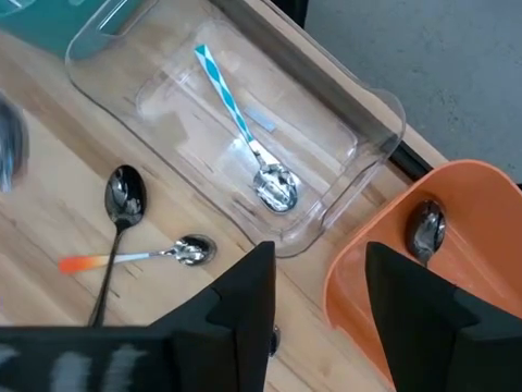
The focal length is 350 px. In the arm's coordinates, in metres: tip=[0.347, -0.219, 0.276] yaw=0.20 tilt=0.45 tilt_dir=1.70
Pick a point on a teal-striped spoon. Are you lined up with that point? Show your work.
Teal-striped spoon: at (241, 125)
Going straight down, the gripper lands at: (289, 238)
Error right in the image ≈ -0.051 m
Error up in the image ≈ 0.121 m
Image right, in the arm's axes = (cos(yaw), sin(yaw)) = (cos(0.20), sin(0.20)) = (0.980, 0.199)
Image up, in the arm's axes = (-sin(yaw), cos(yaw)) = (-0.199, 0.980)
Move = error right · image right + error up · image up = -0.051 · (0.980, 0.199) + 0.121 · (-0.199, 0.980) = (-0.074, 0.108) m
Goal = tip + move = (0.347, -0.219) + (-0.074, 0.108) = (0.273, -0.111) m
Length of the move = √((-0.074)² + 0.108²) = 0.131 m
Lined up (within 0.02 m)? 0.131 ≥ 0.02, so no
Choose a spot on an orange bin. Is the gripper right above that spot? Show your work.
Orange bin: at (480, 273)
Going straight down, the gripper lands at: (289, 238)
Error right in the image ≈ 0.212 m
Error up in the image ≈ -0.039 m
Image right, in the arm's axes = (cos(yaw), sin(yaw)) = (cos(0.20), sin(0.20)) = (0.980, 0.199)
Image up, in the arm's axes = (-sin(yaw), cos(yaw)) = (-0.199, 0.980)
Move = error right · image right + error up · image up = 0.212 · (0.980, 0.199) + (-0.039) · (-0.199, 0.980) = (0.216, 0.004) m
Goal = tip + move = (0.347, -0.219) + (0.216, 0.004) = (0.563, -0.215) m
Length of the move = √(0.216² + 0.004²) = 0.216 m
Lined up (within 0.02 m)? 0.216 ≥ 0.02, so no
